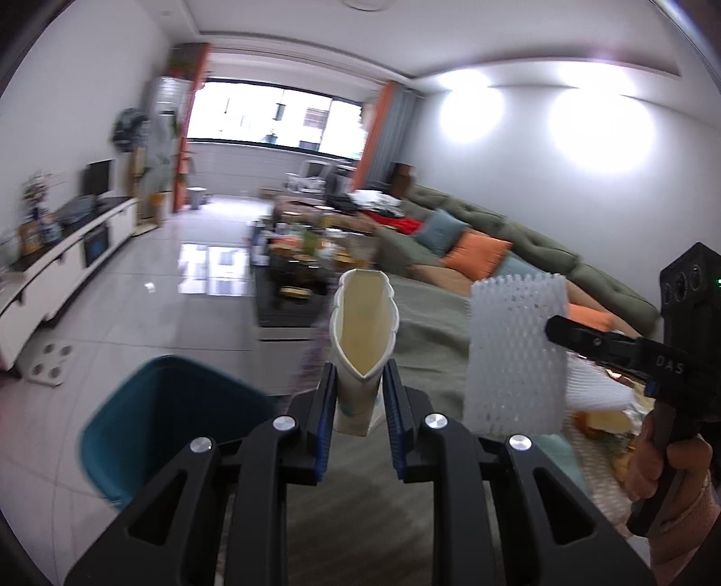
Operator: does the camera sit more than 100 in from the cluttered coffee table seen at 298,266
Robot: no
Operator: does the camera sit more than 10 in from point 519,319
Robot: no
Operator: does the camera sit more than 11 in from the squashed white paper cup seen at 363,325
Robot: no
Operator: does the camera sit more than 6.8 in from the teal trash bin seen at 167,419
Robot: yes
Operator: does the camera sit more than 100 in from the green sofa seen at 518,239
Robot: no
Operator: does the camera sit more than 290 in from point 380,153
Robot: no
